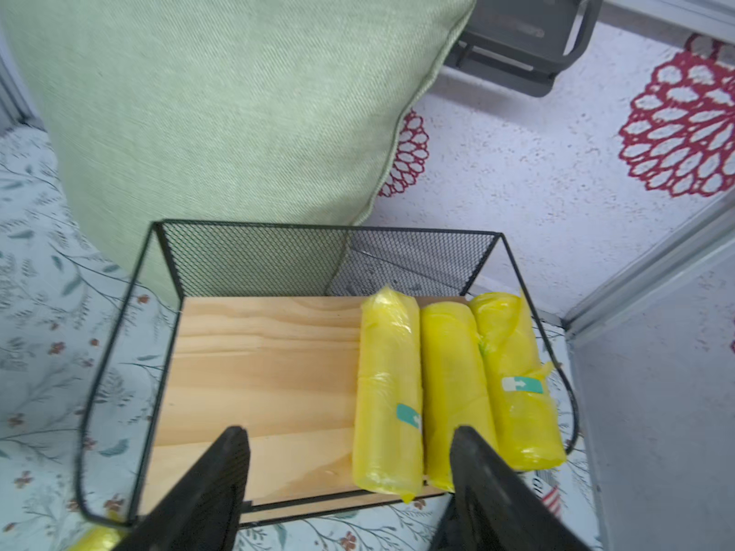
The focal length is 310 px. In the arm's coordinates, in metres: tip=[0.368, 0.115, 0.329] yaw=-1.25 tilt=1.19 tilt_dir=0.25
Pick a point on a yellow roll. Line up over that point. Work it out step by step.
Yellow roll: at (387, 444)
Going straight down, the gripper lands at: (301, 526)
Error right in the image ~ 0.040 m
Error up in the image ~ 0.027 m
Image right, in the arm's axes = (cos(yaw), sin(yaw)) = (cos(-1.25), sin(-1.25)) = (0.315, -0.949)
Image up, in the arm's axes = (-sin(yaw), cos(yaw)) = (0.949, 0.315)
Move = error right * image right + error up * image up = 0.040 * (0.315, -0.949) + 0.027 * (0.949, 0.315) = (0.038, -0.029) m
New position = tip + move = (0.368, 0.115) + (0.038, -0.029) = (0.406, 0.086) m
Length of the move = sqrt(0.038**2 + (-0.029)**2) = 0.048 m
Lined up to begin with (within 0.02 m)? 0.048 >= 0.02, so no
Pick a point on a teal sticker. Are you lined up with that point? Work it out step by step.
Teal sticker: at (513, 383)
Going straight down, the gripper lands at: (301, 526)
Error right in the image ~ 0.144 m
Error up in the image ~ 0.070 m
Image right, in the arm's axes = (cos(yaw), sin(yaw)) = (cos(-1.25), sin(-1.25)) = (0.315, -0.949)
Image up, in the arm's axes = (-sin(yaw), cos(yaw)) = (0.949, 0.315)
Move = error right * image right + error up * image up = 0.144 * (0.315, -0.949) + 0.070 * (0.949, 0.315) = (0.112, -0.115) m
New position = tip + move = (0.368, 0.115) + (0.112, -0.115) = (0.480, 0.000) m
Length of the move = sqrt(0.112**2 + (-0.115)**2) = 0.161 m
Lined up (within 0.02 m)? 0.161 >= 0.02, so no
